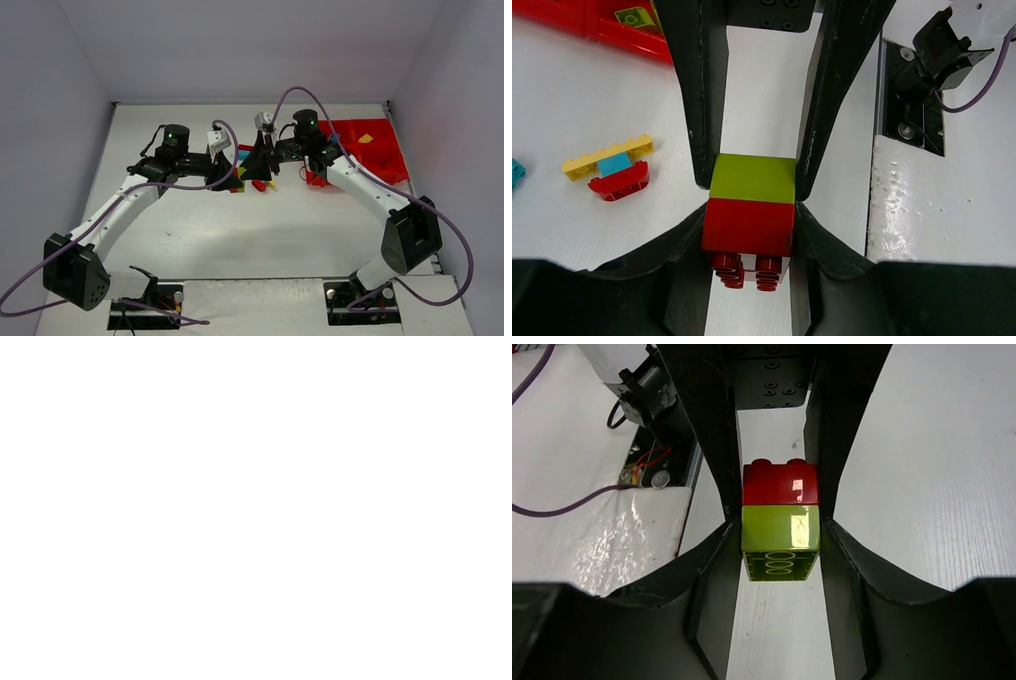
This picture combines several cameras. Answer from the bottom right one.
The Euclidean distance from the gripper fingertips to the lime green lego at pixel 780,529 is 0.006 metres.
